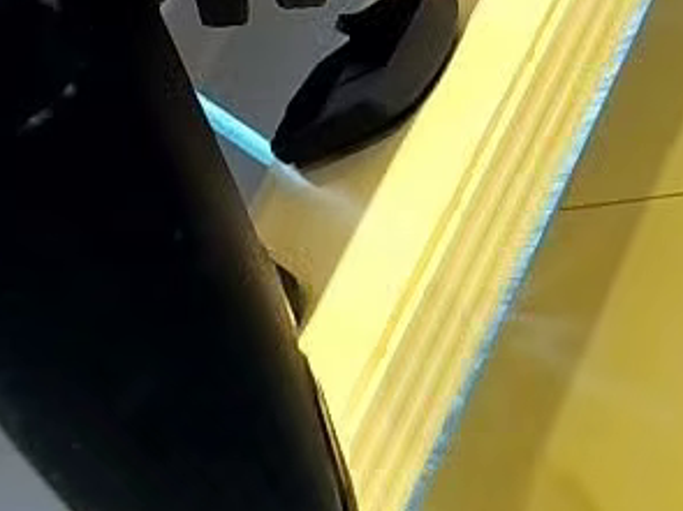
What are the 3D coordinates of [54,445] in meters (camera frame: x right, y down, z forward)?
(-0.031, 0.020, 0.074)

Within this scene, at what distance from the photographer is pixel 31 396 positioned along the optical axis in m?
0.070

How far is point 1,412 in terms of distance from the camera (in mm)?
73

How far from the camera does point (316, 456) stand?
0.297ft

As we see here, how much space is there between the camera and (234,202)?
0.250ft

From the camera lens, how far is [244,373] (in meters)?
0.077

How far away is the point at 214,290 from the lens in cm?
7.2

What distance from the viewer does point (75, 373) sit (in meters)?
0.069

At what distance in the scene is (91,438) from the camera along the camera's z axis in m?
0.073

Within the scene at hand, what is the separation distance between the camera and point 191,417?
0.247ft
